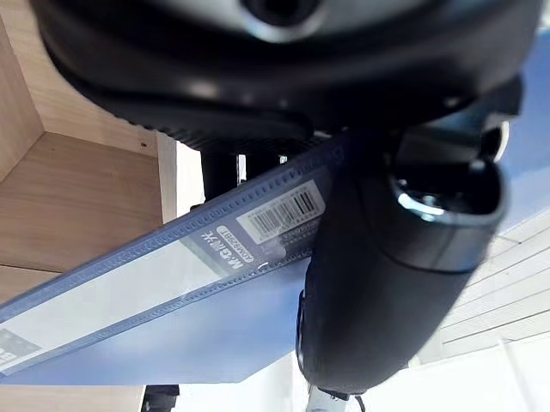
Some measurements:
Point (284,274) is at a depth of 9.5 centimeters.
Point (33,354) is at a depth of 10.1 centimeters.
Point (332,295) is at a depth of 6.1 centimeters.
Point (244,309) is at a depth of 11.7 centimeters.
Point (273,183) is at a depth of 7.0 centimeters.
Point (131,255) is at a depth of 8.1 centimeters.
